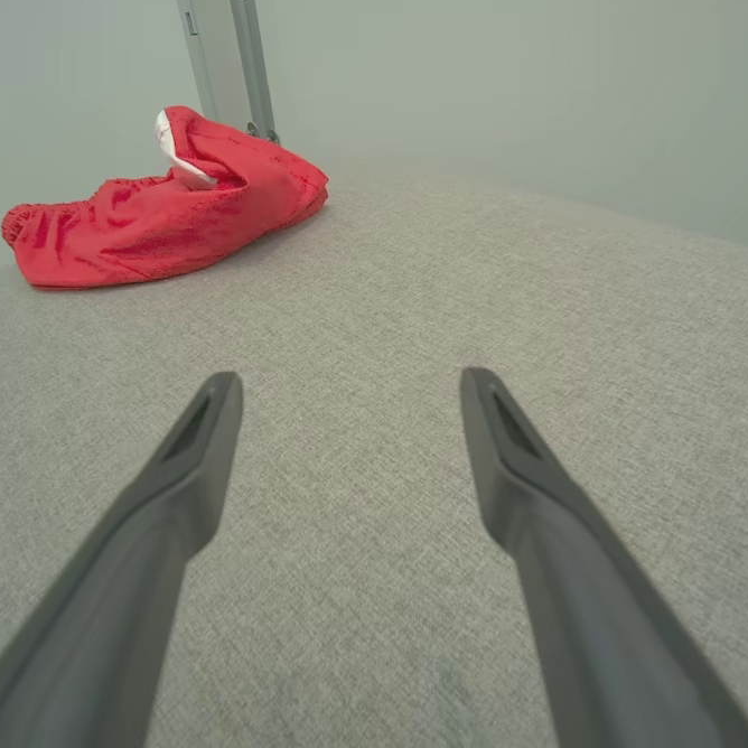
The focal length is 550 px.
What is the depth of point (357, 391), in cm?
25.5
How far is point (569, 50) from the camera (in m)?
0.644
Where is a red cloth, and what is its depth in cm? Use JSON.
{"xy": [155, 228], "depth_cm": 35.0}
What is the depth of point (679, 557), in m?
0.173
